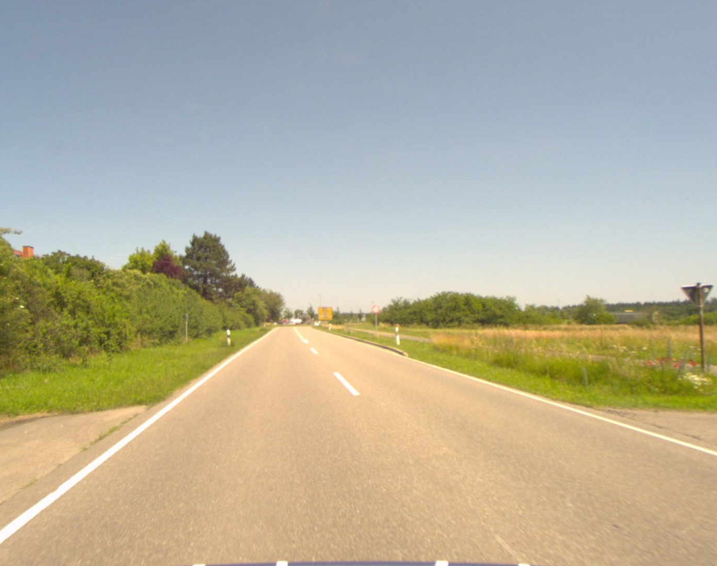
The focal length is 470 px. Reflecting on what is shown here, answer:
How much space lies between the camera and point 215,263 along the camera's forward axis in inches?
2246

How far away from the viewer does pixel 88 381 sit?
11240 mm

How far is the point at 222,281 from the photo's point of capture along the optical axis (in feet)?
206

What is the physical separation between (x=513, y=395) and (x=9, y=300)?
12.5 meters

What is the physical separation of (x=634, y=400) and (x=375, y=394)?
211 inches

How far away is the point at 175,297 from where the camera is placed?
35.0 m

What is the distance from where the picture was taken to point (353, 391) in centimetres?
1070

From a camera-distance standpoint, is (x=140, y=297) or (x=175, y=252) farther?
(x=175, y=252)

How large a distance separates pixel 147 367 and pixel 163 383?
5.41m

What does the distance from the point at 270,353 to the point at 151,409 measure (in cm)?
1416

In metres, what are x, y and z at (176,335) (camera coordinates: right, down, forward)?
(-11.94, 3.41, 28.90)

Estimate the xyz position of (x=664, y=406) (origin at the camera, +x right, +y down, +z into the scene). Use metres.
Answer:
(5.91, 2.51, 10.34)

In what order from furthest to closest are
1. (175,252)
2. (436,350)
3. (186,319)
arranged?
1. (175,252)
2. (186,319)
3. (436,350)

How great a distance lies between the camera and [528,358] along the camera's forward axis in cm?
1521

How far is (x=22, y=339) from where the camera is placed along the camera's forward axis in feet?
37.9

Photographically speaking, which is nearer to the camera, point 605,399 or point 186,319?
point 605,399

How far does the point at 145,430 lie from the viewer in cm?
661

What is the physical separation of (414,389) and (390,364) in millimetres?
6074

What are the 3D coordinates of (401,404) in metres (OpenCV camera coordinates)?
(0.75, 2.39, 9.34)

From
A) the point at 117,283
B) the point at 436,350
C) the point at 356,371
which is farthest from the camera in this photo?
the point at 117,283

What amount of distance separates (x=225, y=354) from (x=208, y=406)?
39.6 feet

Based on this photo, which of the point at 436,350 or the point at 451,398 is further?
the point at 436,350

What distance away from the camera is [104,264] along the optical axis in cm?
2732
